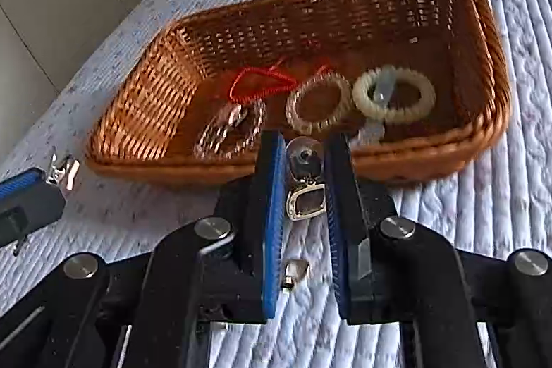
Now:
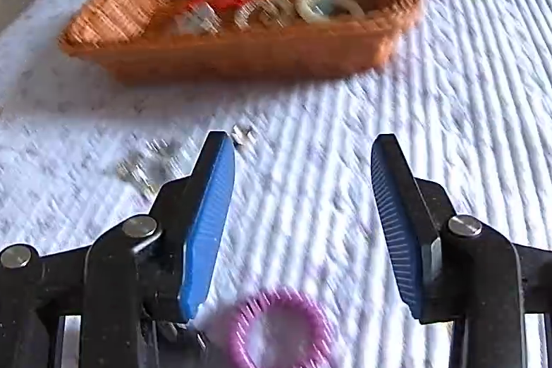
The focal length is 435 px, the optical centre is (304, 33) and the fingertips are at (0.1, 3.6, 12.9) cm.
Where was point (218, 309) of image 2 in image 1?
out of view
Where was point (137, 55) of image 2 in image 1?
[171, 174]
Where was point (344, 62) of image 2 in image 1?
[417, 175]
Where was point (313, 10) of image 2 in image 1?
[373, 100]
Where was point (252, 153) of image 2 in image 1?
[306, 292]
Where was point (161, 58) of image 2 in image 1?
[199, 176]
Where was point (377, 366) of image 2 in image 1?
out of view
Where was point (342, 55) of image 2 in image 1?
[411, 168]
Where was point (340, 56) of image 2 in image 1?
[408, 169]
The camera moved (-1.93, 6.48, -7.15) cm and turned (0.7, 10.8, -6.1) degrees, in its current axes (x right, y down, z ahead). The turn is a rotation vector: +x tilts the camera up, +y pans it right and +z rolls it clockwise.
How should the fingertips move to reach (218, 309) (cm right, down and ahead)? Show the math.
In image 1: out of view, so can't triangulate
Depth by eye ≈ 18.6 cm
Right of the camera ≈ -4.4 cm
Down from the camera ≈ 14.1 cm
From the fingertips = (right, down, depth) − fingertips = (-4.4, 14.1, 18.6) − (0.1, 3.6, 12.9) = (-4.5, 10.5, 5.7) cm
Between the fingers? no
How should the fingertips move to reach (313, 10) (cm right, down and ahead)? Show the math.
In image 1: (373, 100)
Lens distortion: small
With the camera's turn undone = (373, 100) rotated by (-0.7, -10.8, 6.1) degrees = (283, 107)
Shift in y = 107 − 10 = 97 px
Pixels from centre = 107 − 33 = 74 px
Depth = (focal length × move down − pixels from centre × move ahead) / shift = (435 × 6.48 − 74 × (-7.15)) / 97 = (2818.8 − (-529.1)) / 97 = 3347.9 / 97 = 34.5 cm
Right of the camera = (x − centre x) × depth / focal length = (313 − 304) × 34.5 / 435 = 0.7 cm
Down from the camera = (y − centre y) × depth / focal length = (10 − 33) × 34.5 / 435 = -1.8 cm
From the fingertips = (right, down, depth) − fingertips = (0.7, -1.8, 34.5) − (0.1, 3.6, 12.9) = (0.6, -5.4, 21.6) cm
Between the fingers? no
